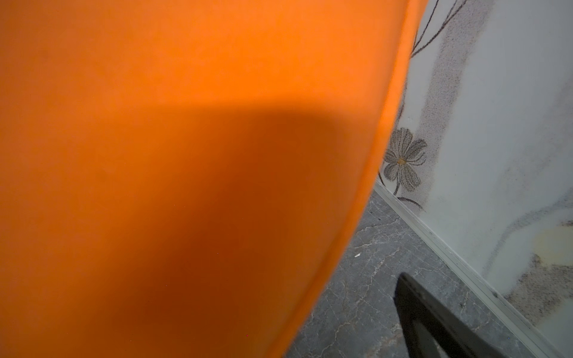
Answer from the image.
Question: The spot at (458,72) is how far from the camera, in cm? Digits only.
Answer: 25.1

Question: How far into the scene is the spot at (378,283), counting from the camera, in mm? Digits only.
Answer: 215

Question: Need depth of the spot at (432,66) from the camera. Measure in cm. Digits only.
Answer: 27.8

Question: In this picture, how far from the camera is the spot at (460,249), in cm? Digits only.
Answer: 29.3

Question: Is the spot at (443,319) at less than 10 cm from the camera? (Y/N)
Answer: Y.

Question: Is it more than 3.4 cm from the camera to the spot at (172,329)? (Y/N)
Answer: Y.

